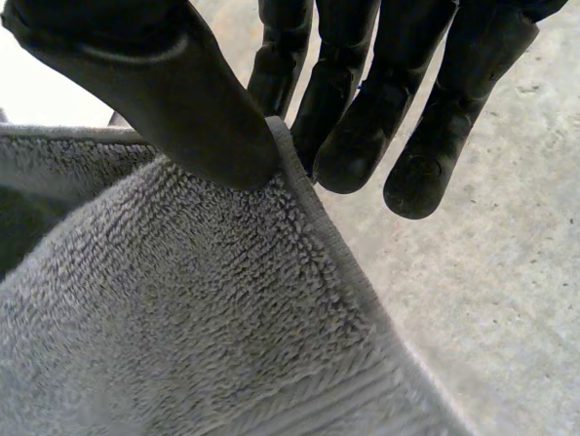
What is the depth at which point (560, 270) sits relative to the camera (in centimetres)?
54.4

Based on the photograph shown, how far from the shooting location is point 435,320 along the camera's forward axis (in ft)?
2.041

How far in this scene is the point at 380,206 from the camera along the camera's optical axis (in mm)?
662

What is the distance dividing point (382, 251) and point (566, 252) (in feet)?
0.871

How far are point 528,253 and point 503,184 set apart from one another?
4.24 inches

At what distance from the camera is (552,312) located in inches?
21.64

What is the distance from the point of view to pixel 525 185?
564 millimetres

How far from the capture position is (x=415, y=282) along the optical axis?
636 mm

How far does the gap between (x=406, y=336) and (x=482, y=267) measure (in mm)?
166

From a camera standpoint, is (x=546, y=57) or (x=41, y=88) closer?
(x=546, y=57)

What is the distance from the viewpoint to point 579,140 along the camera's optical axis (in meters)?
0.533

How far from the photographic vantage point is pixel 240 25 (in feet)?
2.615

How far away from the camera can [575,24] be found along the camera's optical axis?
534 millimetres

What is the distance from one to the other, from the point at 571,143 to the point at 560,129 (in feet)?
0.086

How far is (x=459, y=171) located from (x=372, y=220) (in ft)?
0.528

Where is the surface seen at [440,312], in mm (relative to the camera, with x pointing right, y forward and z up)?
(243, 618, -153)

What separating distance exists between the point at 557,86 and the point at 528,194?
159mm

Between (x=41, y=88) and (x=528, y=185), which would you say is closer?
(x=528, y=185)

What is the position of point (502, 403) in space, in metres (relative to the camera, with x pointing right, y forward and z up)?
(0.325, 0.579, -0.283)

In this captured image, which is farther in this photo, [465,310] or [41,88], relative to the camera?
[41,88]

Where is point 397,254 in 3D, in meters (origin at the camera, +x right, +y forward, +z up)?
(0.182, 0.650, -0.061)
